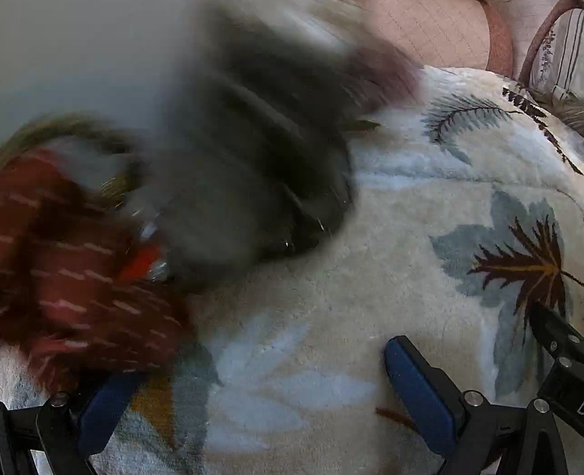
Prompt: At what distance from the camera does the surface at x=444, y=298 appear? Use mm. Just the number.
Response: 116

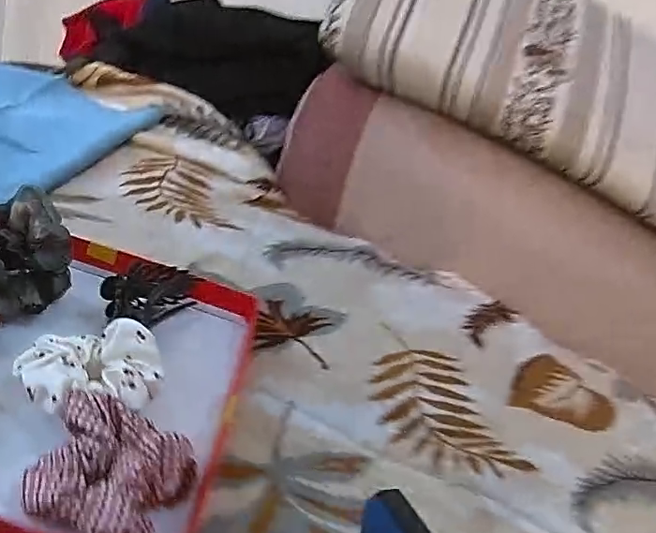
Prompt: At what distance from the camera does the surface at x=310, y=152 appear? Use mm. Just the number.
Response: 750

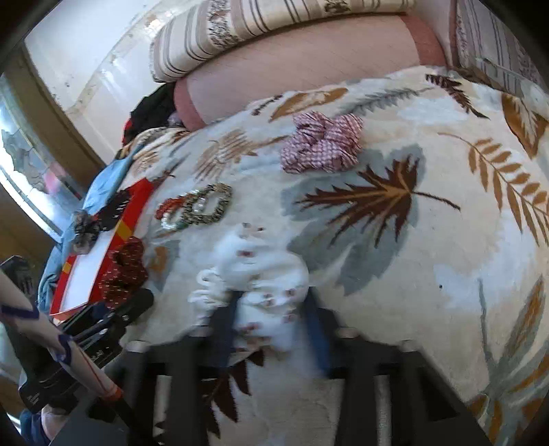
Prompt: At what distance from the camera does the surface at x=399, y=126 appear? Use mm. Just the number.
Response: 186

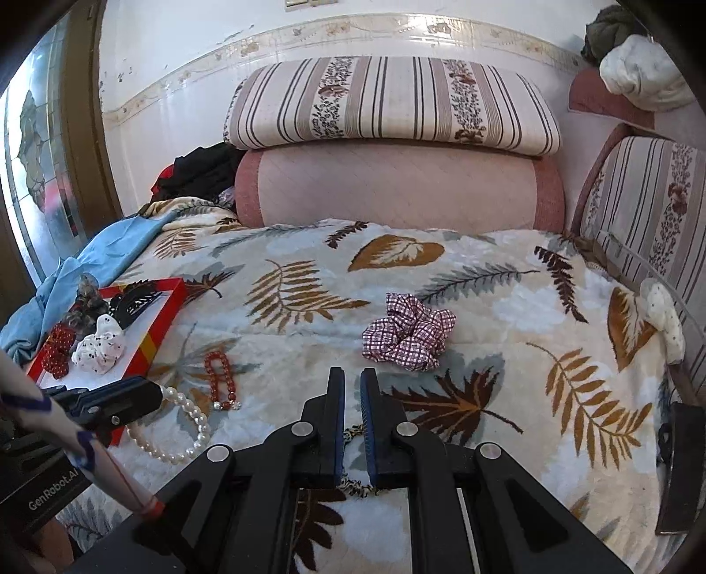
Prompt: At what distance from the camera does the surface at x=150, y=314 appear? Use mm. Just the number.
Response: 319

